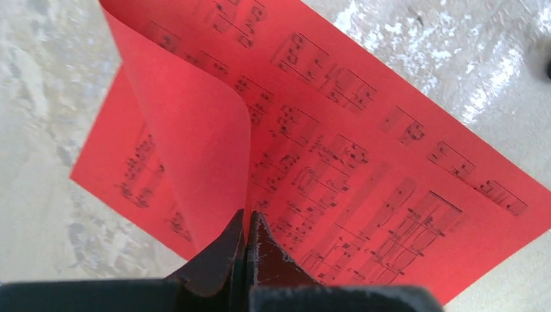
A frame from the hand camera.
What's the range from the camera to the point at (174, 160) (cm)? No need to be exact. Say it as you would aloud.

twenty-three centimetres

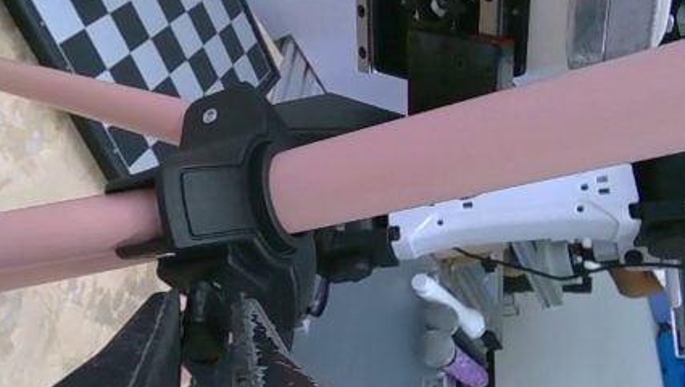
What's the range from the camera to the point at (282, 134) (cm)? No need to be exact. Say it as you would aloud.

sixteen centimetres

